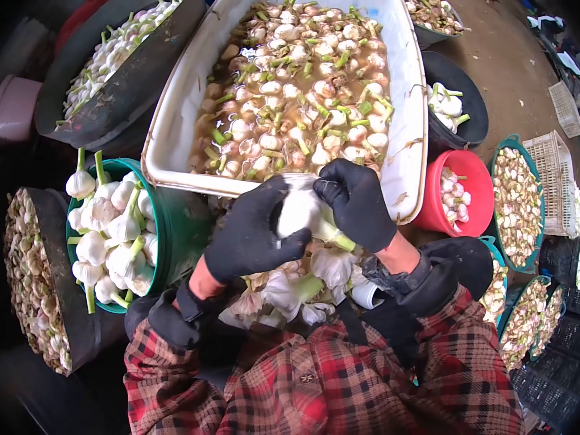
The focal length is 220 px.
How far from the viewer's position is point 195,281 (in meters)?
0.22

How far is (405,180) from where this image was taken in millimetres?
349

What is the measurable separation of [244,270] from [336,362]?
15.3 cm

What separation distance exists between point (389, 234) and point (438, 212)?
1.179 feet

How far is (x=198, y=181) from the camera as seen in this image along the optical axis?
32.8 cm

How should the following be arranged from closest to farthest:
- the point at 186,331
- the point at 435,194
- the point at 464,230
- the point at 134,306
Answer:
the point at 186,331
the point at 134,306
the point at 435,194
the point at 464,230

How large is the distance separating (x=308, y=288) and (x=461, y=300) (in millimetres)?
280

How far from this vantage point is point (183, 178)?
0.33 metres

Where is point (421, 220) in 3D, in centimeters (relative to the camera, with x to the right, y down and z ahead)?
(37.8, 0.6, 56.5)

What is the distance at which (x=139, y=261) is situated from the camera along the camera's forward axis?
1.017 ft

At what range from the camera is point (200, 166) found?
1.468 ft

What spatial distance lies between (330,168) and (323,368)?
234mm

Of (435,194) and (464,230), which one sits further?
(464,230)

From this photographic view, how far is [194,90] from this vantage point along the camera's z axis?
15.68 inches

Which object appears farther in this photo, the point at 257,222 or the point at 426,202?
the point at 426,202

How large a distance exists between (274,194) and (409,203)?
0.24 meters

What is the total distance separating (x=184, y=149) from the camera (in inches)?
16.93

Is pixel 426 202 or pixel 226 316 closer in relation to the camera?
pixel 226 316

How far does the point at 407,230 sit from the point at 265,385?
626 mm

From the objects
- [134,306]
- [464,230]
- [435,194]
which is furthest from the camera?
[464,230]

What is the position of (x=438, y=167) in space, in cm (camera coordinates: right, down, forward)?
(37.4, -12.9, 46.4)

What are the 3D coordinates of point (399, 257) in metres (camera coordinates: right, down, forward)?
(0.127, 0.046, 0.233)

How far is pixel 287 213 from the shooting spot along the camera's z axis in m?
0.24
